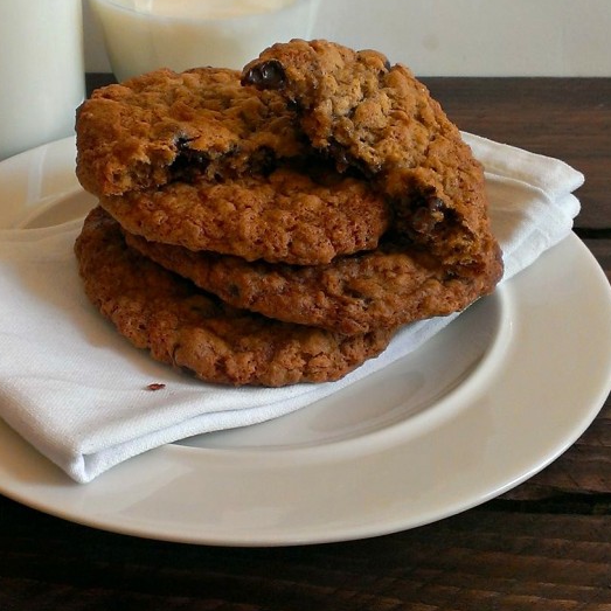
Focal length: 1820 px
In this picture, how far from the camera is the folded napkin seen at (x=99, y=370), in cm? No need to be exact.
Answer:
49 cm
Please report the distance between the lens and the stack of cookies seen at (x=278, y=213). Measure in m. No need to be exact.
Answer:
0.48 m
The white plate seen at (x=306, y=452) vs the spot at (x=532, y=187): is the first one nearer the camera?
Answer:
yes
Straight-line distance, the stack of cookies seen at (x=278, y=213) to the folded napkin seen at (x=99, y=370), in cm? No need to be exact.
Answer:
6 cm
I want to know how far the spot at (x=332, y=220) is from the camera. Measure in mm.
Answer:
484 mm
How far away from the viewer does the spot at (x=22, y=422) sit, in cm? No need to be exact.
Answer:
46 cm
